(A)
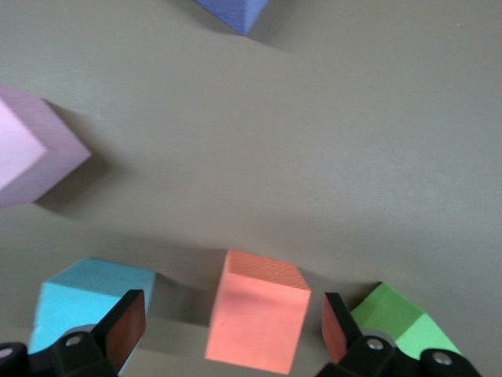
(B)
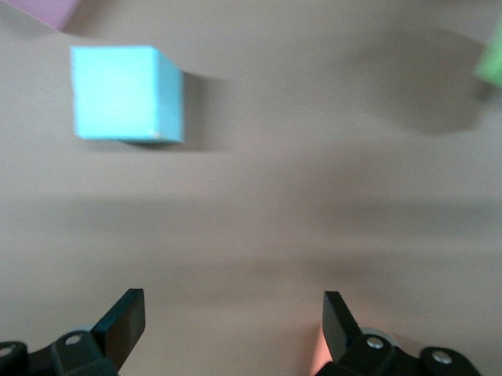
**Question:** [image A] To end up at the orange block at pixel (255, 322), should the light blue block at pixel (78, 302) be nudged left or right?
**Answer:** Right.

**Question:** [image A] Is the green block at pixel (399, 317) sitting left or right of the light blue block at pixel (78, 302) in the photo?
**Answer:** Right.

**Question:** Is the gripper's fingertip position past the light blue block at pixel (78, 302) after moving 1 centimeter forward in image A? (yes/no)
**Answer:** No.

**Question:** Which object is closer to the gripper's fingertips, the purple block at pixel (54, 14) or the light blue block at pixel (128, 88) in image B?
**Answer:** The light blue block.

